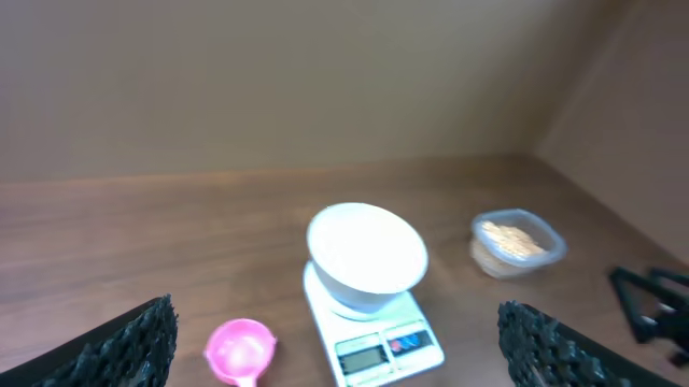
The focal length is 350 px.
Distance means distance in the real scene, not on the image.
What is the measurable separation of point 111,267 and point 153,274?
5.9 centimetres

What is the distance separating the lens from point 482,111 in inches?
34.92

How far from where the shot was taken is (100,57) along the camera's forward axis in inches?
20.06

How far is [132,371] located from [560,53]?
1037mm

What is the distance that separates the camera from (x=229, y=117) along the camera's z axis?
64.7 centimetres

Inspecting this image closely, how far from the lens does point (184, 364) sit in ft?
1.339

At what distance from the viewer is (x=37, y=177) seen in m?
0.587

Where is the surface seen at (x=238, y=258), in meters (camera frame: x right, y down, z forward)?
(-0.167, 0.100, 0.544)

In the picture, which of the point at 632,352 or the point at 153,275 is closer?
the point at 153,275

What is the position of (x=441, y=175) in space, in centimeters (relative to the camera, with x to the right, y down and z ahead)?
(23.6, -4.5, 85.7)

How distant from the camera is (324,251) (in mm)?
515

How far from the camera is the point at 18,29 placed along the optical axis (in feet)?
1.499

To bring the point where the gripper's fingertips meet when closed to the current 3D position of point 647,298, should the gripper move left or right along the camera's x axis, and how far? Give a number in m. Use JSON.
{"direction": "right", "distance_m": 0.318}

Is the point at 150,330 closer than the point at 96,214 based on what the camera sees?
Yes

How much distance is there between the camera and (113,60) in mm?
518

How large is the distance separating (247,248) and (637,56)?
980mm

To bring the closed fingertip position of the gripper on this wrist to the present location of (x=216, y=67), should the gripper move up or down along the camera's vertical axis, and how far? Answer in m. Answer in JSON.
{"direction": "up", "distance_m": 0.246}

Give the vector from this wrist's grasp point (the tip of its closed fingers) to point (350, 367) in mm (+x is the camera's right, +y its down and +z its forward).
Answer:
(7, 180, 334)

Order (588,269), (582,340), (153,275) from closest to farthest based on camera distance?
(582,340) < (153,275) < (588,269)

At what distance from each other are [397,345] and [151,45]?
1.850 ft

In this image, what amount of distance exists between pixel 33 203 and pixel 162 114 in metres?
0.239

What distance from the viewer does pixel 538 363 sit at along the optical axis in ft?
0.268

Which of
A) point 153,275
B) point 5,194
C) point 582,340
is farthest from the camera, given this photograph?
point 5,194

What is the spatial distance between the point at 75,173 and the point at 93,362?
695 millimetres

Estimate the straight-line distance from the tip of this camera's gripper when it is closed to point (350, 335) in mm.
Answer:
392

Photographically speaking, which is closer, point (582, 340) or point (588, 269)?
point (582, 340)

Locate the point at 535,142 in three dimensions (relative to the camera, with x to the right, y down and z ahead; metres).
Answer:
(0.579, -0.158, 1.057)
